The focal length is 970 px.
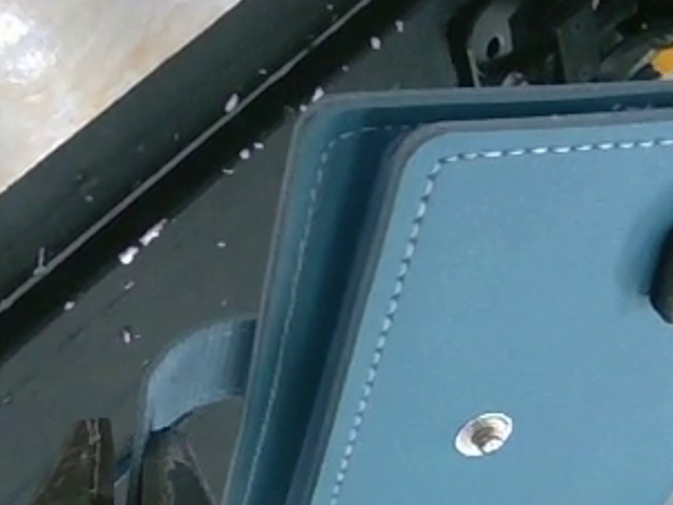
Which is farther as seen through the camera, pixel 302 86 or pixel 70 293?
pixel 302 86

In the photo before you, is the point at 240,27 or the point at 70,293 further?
the point at 240,27

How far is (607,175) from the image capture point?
0.134 metres

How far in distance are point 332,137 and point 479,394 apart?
47 mm

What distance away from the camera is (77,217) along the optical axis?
0.273 meters

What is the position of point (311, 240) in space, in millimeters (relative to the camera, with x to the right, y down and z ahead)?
(-4, -1, 128)

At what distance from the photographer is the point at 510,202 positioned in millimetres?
130

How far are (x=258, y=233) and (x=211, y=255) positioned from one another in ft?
0.059

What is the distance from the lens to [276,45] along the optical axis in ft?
0.994

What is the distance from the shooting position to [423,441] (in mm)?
147

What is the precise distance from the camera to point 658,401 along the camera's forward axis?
0.537ft

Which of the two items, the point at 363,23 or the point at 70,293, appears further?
the point at 363,23

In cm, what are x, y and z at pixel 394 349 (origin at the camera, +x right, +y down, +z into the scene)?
(0.7, 1.3, 13.5)

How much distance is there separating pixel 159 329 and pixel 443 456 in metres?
0.151

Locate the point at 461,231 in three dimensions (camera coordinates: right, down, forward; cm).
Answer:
(1.5, -0.2, 12.9)

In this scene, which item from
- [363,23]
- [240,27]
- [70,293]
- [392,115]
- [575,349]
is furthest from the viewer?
[363,23]

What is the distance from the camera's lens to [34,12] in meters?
0.223

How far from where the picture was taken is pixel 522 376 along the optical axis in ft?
0.485

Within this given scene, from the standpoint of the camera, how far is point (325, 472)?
0.464 ft

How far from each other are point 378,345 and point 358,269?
1.2cm

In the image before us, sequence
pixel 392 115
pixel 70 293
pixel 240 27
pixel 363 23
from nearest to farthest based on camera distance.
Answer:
pixel 392 115, pixel 70 293, pixel 240 27, pixel 363 23

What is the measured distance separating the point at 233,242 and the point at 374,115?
0.175m

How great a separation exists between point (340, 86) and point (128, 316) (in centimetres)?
9.5
